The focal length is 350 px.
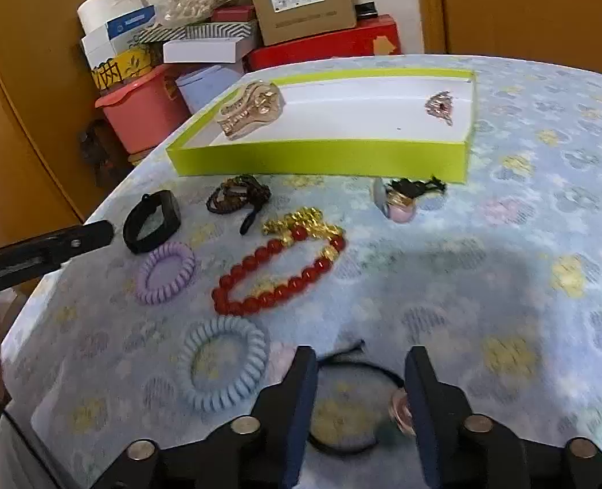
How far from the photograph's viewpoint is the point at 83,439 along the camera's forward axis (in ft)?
0.53

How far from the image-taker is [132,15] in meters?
0.79

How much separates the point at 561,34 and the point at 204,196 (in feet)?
3.73

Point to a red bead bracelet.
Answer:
(278, 276)

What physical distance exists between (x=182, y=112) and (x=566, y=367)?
3.436ft

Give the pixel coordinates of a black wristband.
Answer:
[152,220]

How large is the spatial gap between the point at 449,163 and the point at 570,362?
0.14m

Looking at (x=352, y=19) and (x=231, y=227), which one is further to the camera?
(x=352, y=19)

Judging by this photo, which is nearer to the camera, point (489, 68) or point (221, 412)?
point (221, 412)

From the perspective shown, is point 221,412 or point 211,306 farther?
point 211,306

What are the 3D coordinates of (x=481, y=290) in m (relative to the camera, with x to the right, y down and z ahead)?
(0.091, 0.023, 0.161)

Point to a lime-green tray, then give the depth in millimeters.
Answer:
(327, 164), 257 millimeters

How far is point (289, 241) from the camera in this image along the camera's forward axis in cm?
22.2

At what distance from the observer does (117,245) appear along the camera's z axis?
29.5 centimetres

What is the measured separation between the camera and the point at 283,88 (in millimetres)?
389

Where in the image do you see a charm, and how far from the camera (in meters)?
(355, 415), 0.138 meters

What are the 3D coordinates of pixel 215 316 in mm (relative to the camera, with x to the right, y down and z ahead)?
(-51, 41, 201)

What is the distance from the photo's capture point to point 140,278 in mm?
243

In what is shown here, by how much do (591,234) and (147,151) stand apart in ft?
3.39

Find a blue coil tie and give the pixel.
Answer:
(222,363)

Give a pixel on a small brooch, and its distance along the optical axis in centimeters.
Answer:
(441, 106), 29.2 centimeters

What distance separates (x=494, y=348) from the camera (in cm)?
13.7

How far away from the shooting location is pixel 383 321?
16.7 cm
